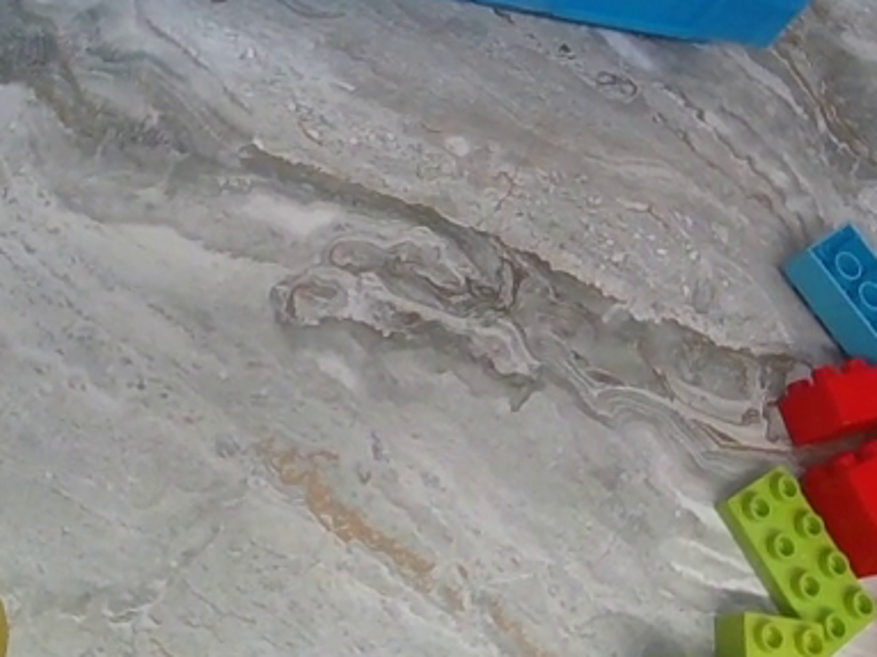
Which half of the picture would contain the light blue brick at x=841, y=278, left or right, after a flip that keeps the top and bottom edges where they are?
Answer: left
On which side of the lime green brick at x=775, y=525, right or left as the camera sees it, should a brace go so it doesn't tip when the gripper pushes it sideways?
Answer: right
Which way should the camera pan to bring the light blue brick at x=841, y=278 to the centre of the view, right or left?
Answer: right
